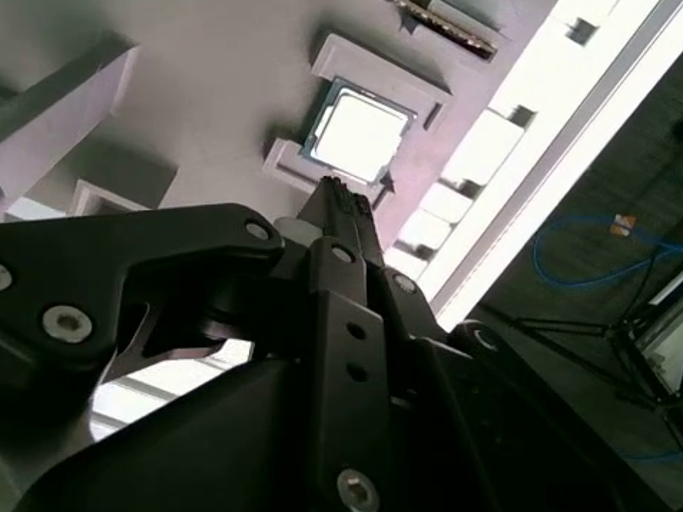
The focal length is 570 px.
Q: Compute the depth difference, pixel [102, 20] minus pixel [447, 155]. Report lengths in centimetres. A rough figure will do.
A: -4 centimeters
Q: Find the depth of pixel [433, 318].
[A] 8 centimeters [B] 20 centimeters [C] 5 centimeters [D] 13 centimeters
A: D
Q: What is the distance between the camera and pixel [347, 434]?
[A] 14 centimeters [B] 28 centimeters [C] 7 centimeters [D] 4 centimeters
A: C
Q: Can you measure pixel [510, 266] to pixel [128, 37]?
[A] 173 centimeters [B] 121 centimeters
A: B
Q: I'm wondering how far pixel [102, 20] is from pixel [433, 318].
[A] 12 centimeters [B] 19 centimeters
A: B
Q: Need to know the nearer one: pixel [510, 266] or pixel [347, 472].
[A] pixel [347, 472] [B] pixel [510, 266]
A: A
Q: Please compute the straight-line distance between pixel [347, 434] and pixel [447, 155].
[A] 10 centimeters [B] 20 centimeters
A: B
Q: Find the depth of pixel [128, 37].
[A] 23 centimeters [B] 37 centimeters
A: A
